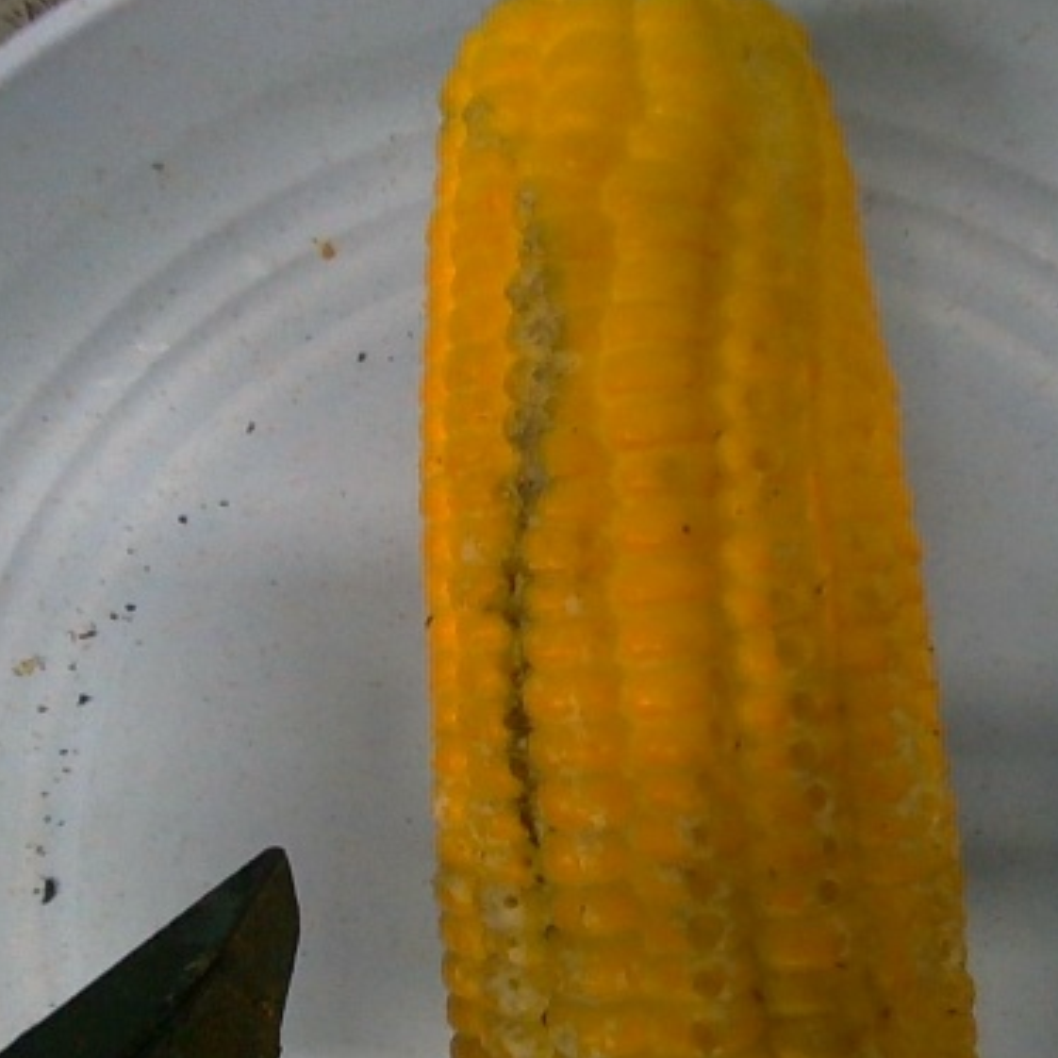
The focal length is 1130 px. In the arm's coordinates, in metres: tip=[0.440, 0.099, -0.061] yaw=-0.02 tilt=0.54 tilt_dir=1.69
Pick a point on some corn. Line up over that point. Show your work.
Corn: at (705, 920)
Spot straight below the gripper: (734, 877)
Error right in the picture ≈ -0.002 m
Error up in the picture ≈ 0.000 m
Picture right, in the arm's axes = (cos(yaw), sin(yaw)) = (cos(-0.02), sin(-0.02)) = (1.000, -0.020)
Picture up, in the arm's axes = (-sin(yaw), cos(yaw)) = (0.020, 1.000)
Move = error right × picture right + error up × picture up = -0.002 × (1.000, -0.020) + 0.000 × (0.020, 1.000) = (-0.002, 0.000) m
Target = tip + move = (0.440, 0.099) + (-0.002, 0.000) = (0.438, 0.099) m
Length of the move = √((-0.002)² + 0.000²) = 0.002 m
Already lined up (within 0.02 m)? 0.002 < 0.02, so yes
